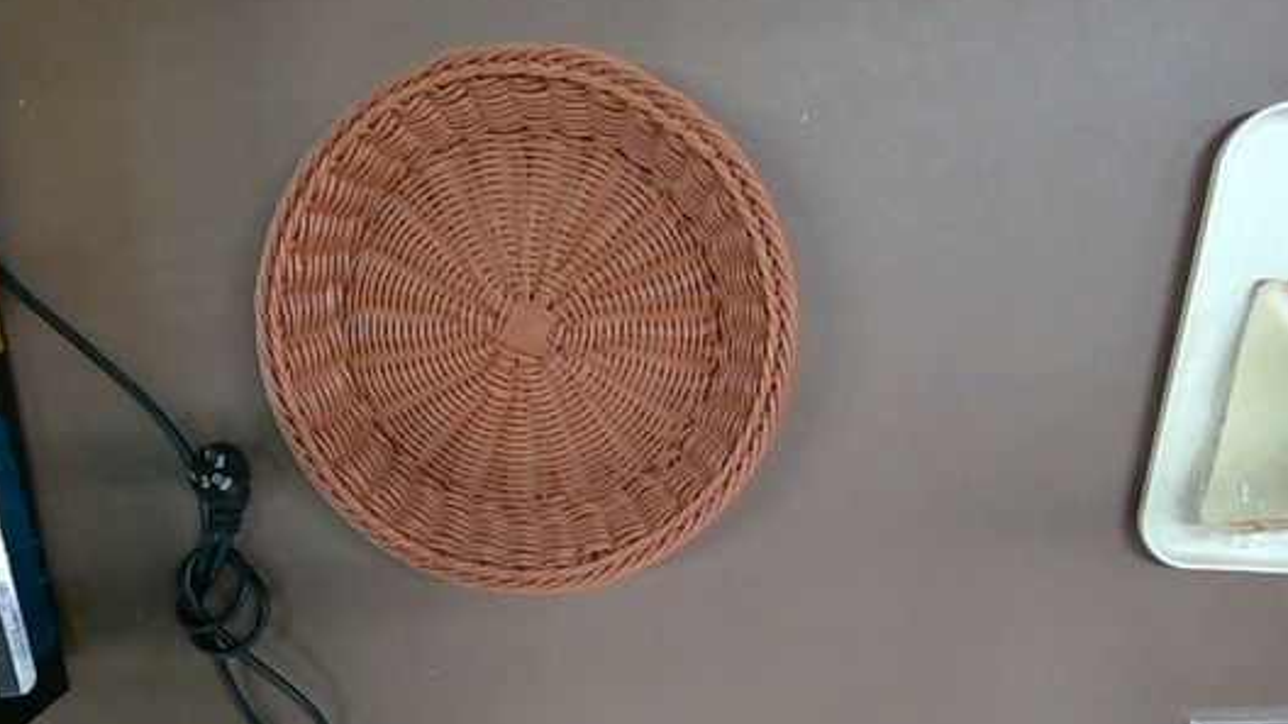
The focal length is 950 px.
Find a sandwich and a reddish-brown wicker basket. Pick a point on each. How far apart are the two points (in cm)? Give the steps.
Sandwich: at (1279, 466), depth ≈ 51.9 cm
Reddish-brown wicker basket: at (525, 283), depth ≈ 54.3 cm
Offset across the image ≈ 43.0 cm
Depth offset = 54.3 − 51.9 = 2.4 cm
Distance = √(offset across the image² + depth offset²) = √(43.0² + 2.4²) = 43.1 cm
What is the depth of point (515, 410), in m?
0.56
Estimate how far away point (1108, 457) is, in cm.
56.8
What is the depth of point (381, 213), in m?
0.54
